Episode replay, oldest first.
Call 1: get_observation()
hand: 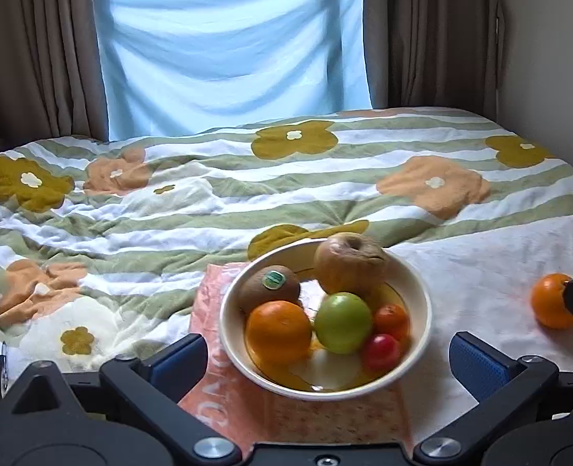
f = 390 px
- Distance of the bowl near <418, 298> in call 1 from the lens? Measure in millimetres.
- 352 millimetres
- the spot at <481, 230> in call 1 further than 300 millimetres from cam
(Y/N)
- Y
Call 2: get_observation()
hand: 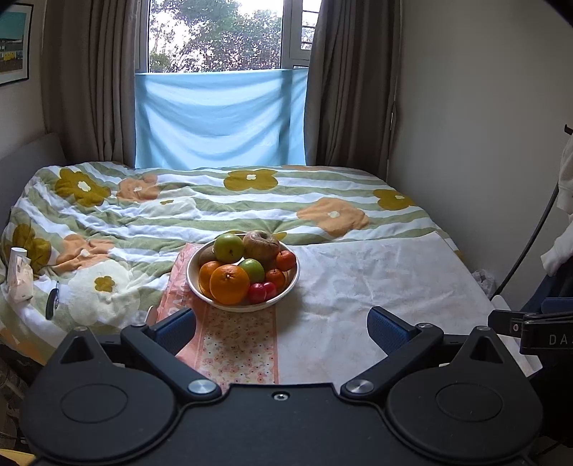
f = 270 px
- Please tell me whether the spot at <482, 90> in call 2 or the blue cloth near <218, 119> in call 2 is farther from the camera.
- the blue cloth near <218, 119> in call 2
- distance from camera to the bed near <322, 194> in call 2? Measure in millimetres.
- 1216 millimetres
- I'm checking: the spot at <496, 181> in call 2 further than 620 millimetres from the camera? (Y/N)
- Y
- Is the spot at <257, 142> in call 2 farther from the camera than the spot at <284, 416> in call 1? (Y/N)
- Y
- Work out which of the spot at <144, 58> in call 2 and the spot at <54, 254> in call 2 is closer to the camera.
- the spot at <54, 254> in call 2
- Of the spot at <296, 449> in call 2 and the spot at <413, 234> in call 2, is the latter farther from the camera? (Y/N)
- Y
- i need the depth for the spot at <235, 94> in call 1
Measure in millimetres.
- 1543 millimetres
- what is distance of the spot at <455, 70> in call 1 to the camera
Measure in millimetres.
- 1402 millimetres
